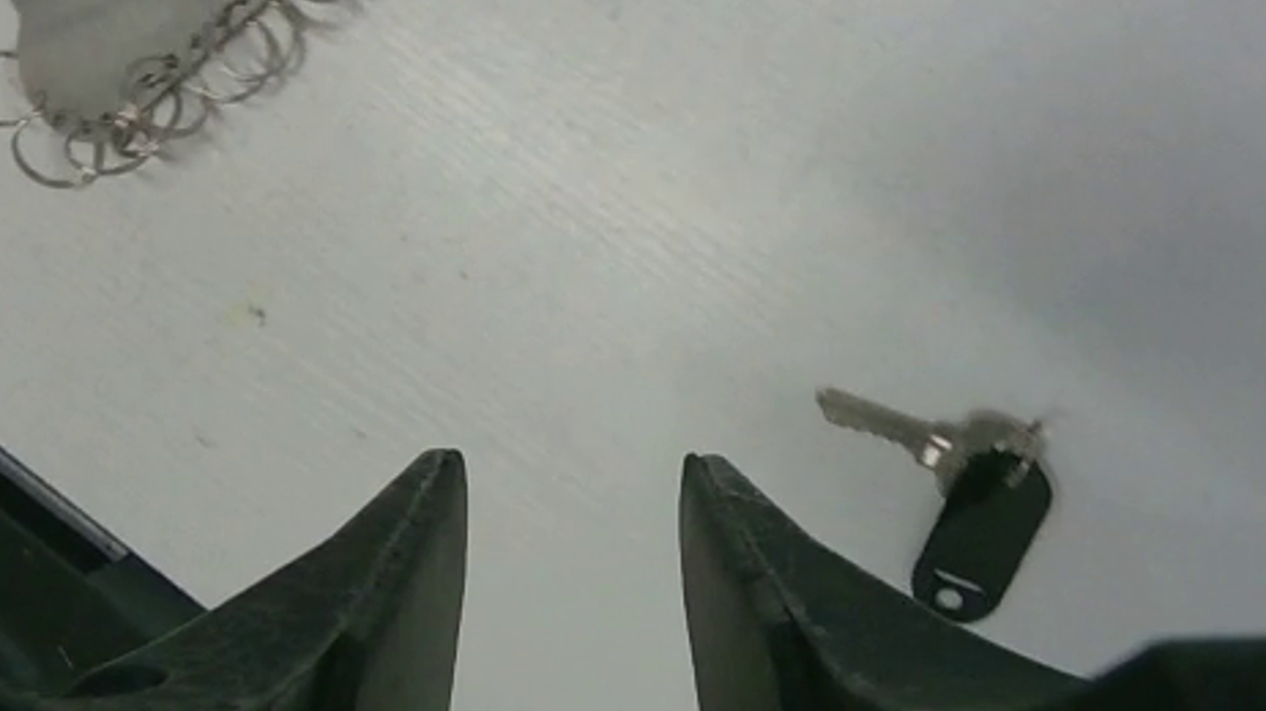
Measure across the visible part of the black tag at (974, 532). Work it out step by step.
Physical size ≈ 2.1 cm
Edges: (940, 515), (1024, 557)
Size in pixels = sqrt((1024 - 940)^2 + (557 - 515)^2) = 94 px
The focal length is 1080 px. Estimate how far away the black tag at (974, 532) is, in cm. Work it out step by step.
Depth = focal length * physical size / size in pixels = 1080 * 2.1 / 94 = 24.1 cm
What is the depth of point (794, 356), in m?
0.26
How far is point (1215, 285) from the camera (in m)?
0.23
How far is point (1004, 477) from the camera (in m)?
0.25
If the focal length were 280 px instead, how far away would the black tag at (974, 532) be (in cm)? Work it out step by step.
Depth = focal length * physical size / size in pixels = 280 * 2.1 / 94 = 6.3 cm
